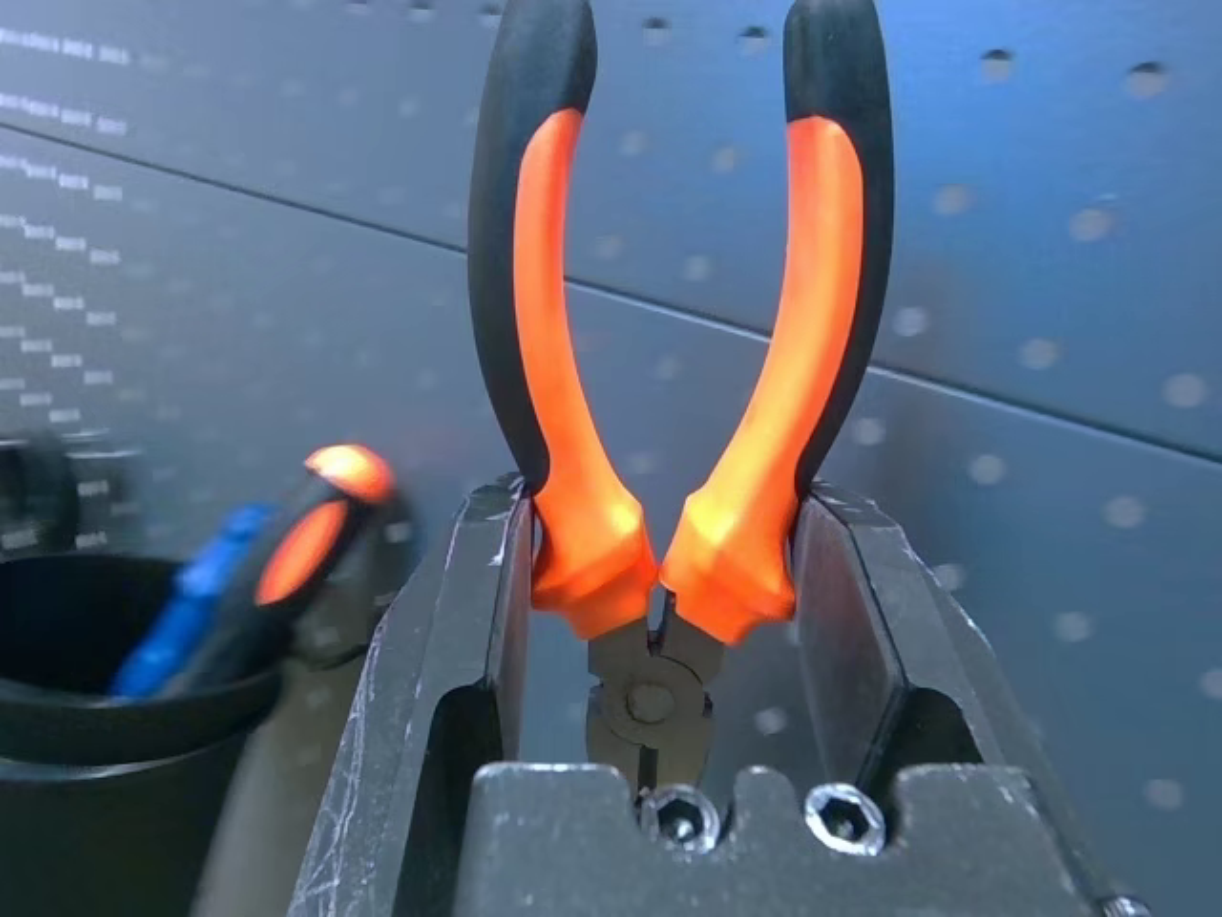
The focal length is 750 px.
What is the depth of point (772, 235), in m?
0.17
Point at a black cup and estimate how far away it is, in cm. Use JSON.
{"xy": [111, 788], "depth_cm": 16.8}
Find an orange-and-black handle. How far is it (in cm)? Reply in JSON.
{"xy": [298, 545], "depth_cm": 20.2}
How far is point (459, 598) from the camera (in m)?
0.10
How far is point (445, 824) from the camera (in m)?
0.08
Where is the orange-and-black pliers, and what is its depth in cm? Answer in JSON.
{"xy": [722, 574], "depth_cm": 12.7}
